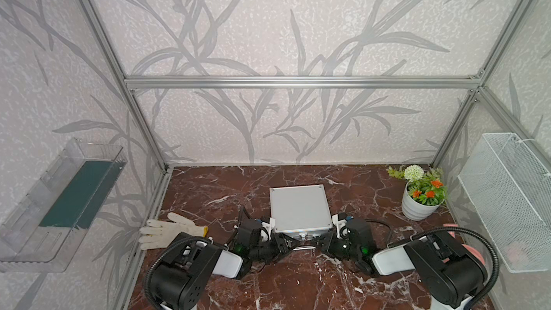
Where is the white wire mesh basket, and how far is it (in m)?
(541, 232), 0.619 m
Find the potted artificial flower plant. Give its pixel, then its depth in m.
(425, 192), 0.942 m
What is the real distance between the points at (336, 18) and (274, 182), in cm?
61.6
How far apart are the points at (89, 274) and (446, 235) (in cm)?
93.7
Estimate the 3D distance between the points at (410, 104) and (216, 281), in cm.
92.6
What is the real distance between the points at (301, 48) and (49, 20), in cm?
65.5
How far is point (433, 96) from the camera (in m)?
1.04
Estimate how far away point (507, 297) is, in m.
0.88
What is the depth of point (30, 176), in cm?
63.7
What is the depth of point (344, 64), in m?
0.94
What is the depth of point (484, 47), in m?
0.90
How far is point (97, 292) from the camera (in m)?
0.86
